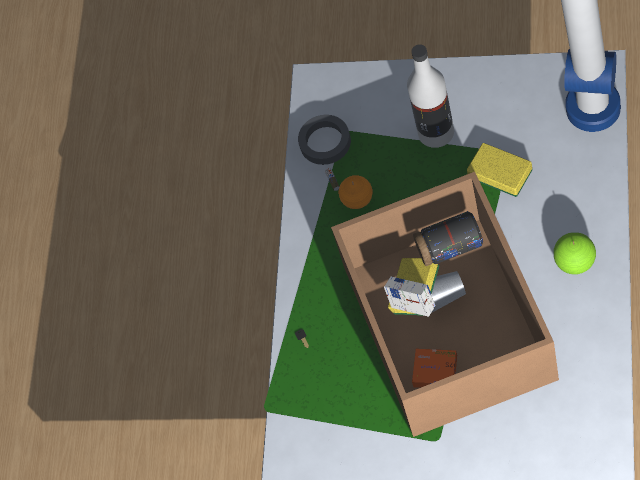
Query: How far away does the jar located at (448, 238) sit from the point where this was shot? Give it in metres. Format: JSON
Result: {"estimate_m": 3.70}
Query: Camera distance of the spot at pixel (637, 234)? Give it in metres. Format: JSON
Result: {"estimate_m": 4.66}
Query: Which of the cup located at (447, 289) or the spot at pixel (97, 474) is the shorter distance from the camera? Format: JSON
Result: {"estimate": "cup located at (447, 289)"}
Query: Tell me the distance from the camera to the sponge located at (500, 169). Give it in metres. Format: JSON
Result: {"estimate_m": 3.93}
